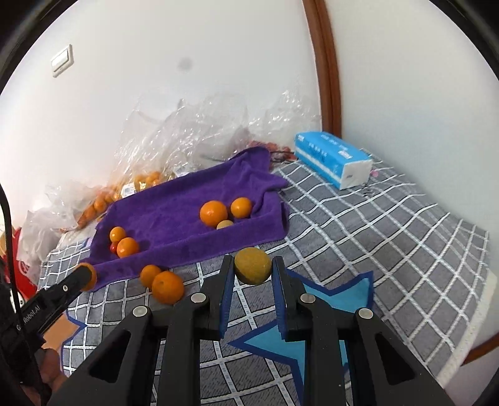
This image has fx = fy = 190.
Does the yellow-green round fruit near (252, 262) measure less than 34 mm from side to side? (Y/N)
Y.

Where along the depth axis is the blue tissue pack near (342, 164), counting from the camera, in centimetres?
Roughly 28.7 cm.

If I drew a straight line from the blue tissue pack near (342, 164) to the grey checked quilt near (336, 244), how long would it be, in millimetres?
My estimate is 142 mm.

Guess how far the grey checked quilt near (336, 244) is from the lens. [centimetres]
Approximately 22.6 cm.

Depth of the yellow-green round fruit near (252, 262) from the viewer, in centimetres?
10.8 cm, roughly.

